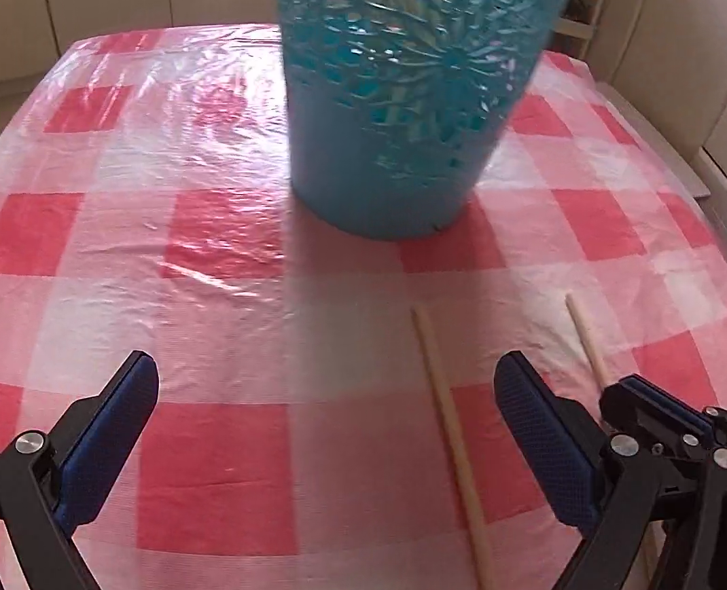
Query: Please tell me the depth of pixel [511, 396] as seen from the camera. Answer in centimetres. Format: JSON
Result: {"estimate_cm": 11}
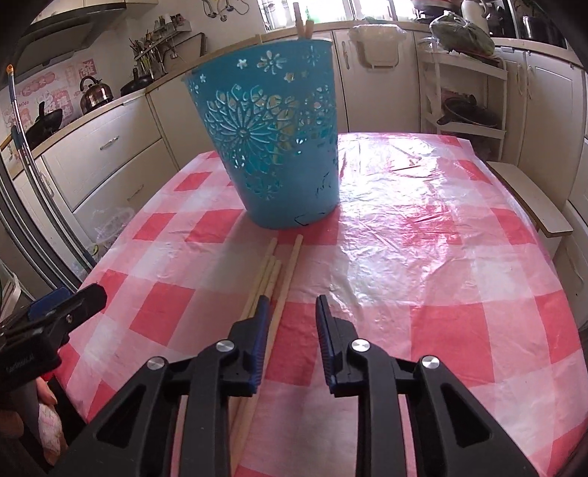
Query: Please tell me the depth of pixel [421, 371] as seen from the camera. Answer in centimetres. Format: JSON
Result: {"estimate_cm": 6}
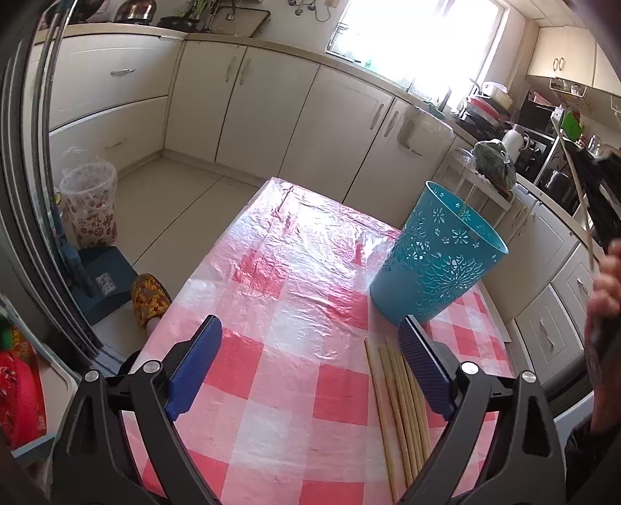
Query: Please tell me the depth of pixel [415, 286] as seen from the camera. Answer in centimetres. Format: JSON
Result: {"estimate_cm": 24}
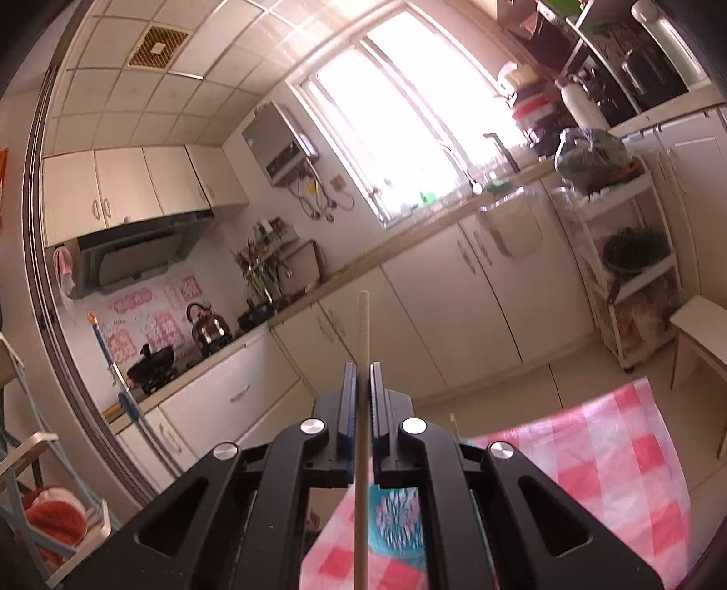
Query: Please tell me the depth of pixel [244, 216] as seen from the camera. Answer in centimetres. Format: JSON
Result: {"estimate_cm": 197}
